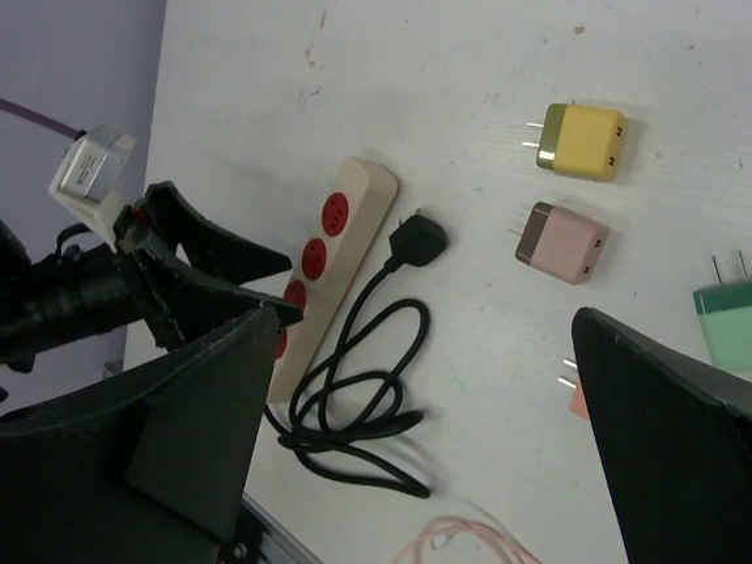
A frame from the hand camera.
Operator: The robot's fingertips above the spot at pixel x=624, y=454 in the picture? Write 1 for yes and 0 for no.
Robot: 1
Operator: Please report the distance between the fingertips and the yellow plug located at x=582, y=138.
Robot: around 20.4 centimeters
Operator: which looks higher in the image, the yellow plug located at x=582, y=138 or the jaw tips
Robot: the yellow plug located at x=582, y=138
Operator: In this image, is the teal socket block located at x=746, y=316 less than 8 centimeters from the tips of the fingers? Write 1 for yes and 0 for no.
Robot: 0
